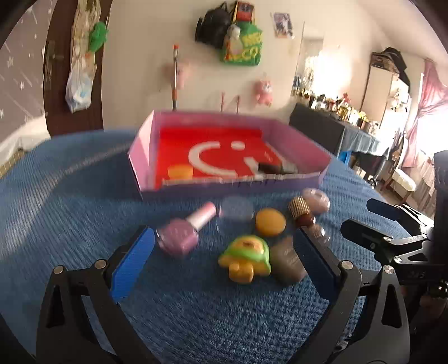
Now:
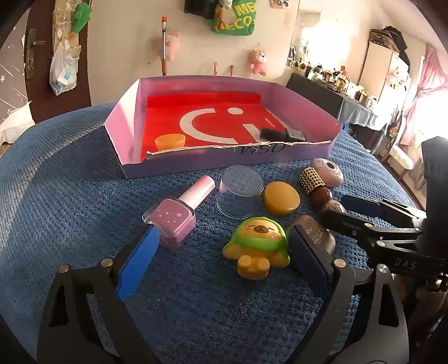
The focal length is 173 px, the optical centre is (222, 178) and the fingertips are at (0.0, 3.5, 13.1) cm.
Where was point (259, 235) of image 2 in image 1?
[247, 247]
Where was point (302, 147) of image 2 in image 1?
[292, 181]
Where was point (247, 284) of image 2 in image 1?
[236, 288]
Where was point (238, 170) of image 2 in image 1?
[235, 200]
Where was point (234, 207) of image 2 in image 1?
[230, 229]
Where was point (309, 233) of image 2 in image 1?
[290, 251]
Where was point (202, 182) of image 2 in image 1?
[206, 208]
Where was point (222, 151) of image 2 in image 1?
[222, 185]
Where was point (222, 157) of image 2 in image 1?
[222, 188]
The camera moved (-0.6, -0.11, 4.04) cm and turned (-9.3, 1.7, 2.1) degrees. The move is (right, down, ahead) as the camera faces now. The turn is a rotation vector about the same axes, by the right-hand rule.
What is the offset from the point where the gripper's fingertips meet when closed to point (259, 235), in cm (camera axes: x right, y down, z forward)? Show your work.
In image 1: (247, 247)
Lens distortion: too large to triangulate
Depth ≈ 10.8 cm
Right of the camera ≈ 2.4 cm
Down from the camera ≈ 3.7 cm
Offset = (right, down, depth) - fingertips = (2.4, 3.7, 10.8) - (0.0, 3.5, 13.1) = (2.4, 0.2, -2.3) cm
Between the fingers? maybe
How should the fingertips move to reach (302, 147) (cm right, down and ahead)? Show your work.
In image 1: (292, 181)
Lens distortion: too large to triangulate
Depth ≈ 20.9 cm
Right of the camera ≈ 10.6 cm
Down from the camera ≈ -4.1 cm
Offset = (right, down, depth) - fingertips = (10.6, -4.1, 20.9) - (0.0, 3.5, 13.1) = (10.6, -7.6, 7.8) cm
Between the fingers? no
